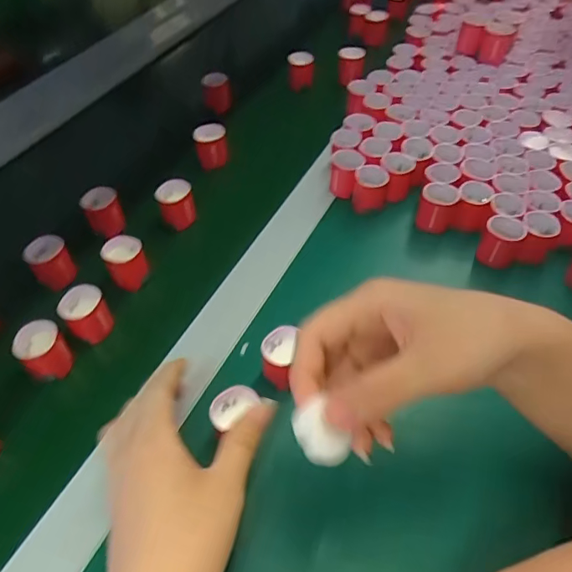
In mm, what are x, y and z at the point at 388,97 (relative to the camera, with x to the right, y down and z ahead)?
(108, -199, 528)

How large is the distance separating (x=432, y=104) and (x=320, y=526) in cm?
42.8

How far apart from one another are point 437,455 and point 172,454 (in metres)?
0.181

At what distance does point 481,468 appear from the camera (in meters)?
0.323

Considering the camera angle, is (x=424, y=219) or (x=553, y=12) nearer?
(x=424, y=219)

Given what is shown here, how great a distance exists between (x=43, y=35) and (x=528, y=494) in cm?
145.2

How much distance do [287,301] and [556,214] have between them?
250mm

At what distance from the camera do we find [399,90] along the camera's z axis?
1.773 ft

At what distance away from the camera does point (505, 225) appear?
410mm

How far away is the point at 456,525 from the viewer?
308 mm

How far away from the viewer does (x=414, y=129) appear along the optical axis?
0.490 m

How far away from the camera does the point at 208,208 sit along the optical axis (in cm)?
53.3

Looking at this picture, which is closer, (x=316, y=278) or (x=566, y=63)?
(x=316, y=278)

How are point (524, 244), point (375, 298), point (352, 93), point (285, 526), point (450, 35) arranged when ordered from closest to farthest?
point (375, 298) < point (285, 526) < point (524, 244) < point (352, 93) < point (450, 35)

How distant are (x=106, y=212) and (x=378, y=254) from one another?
251 millimetres

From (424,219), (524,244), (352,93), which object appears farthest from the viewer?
(352,93)

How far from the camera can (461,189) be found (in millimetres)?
436

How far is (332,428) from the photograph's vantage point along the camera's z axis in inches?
8.61

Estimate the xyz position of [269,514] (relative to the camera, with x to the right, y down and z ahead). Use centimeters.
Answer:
(-1.0, 14.3, 30.9)

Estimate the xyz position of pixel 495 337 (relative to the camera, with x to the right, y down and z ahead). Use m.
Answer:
(0.099, 0.024, 0.231)

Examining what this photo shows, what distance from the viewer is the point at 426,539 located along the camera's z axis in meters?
0.305

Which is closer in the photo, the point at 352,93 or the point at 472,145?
the point at 472,145

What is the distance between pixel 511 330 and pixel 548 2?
65.2 cm
